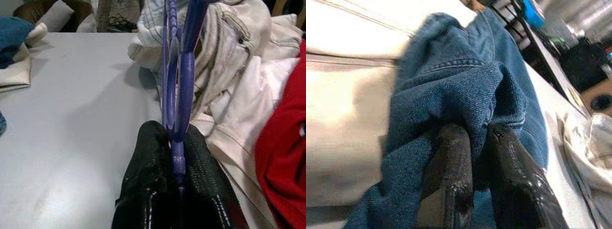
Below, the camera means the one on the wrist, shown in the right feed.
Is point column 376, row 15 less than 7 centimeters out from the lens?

no

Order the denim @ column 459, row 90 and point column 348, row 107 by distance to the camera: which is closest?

the denim @ column 459, row 90

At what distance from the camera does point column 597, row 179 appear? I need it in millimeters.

398 millimeters

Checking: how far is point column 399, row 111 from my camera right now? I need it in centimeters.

10.5 centimeters

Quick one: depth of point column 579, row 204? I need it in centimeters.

37.2 centimeters

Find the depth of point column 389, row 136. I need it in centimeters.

11.0 centimeters

